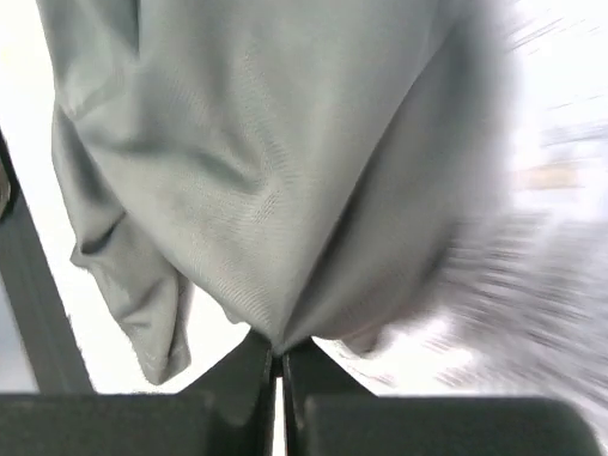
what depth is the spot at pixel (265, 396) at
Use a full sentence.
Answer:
In this image, the depth of the spot at pixel (265, 396) is roughly 76 mm.
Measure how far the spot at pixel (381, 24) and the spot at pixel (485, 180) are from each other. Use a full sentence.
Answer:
The vector from the spot at pixel (381, 24) to the spot at pixel (485, 180) has a length of 66 mm.
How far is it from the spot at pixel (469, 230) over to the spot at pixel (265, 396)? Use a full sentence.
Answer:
The straight-line distance between the spot at pixel (469, 230) and the spot at pixel (265, 396) is 122 mm.
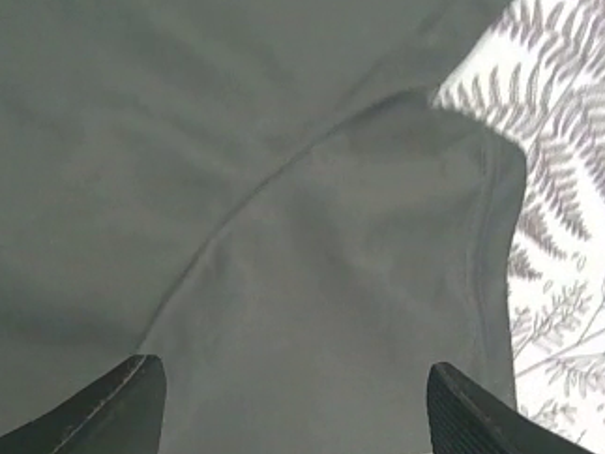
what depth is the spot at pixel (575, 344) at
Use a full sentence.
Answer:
In this image, the depth of the spot at pixel (575, 344) is roughly 291 mm.
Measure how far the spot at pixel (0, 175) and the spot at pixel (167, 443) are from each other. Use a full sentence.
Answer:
The vector from the spot at pixel (0, 175) to the spot at pixel (167, 443) has a length of 104 mm.
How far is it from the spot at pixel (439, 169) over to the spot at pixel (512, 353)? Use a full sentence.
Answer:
The straight-line distance between the spot at pixel (439, 169) and the spot at pixel (512, 353) is 79 mm.
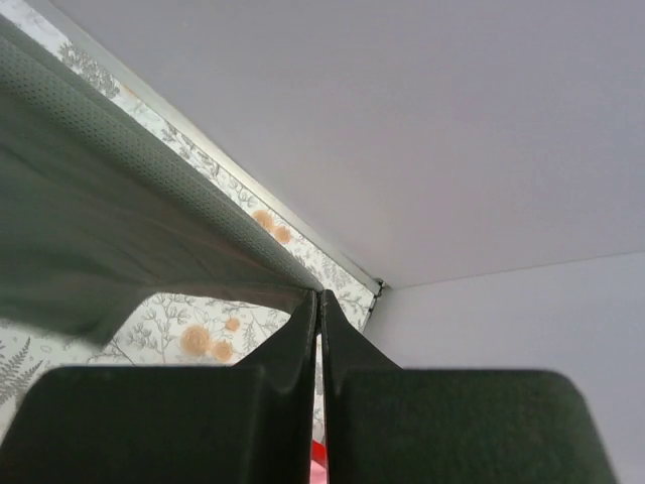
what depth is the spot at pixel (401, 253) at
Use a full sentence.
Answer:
In this image, the depth of the spot at pixel (401, 253) is roughly 652 mm.
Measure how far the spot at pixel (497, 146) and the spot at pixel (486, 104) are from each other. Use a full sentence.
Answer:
The vector from the spot at pixel (497, 146) to the spot at pixel (486, 104) has a length of 53 mm.
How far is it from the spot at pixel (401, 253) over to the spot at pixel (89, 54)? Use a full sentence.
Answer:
The straight-line distance between the spot at pixel (401, 253) and the spot at pixel (89, 54) is 529 mm.
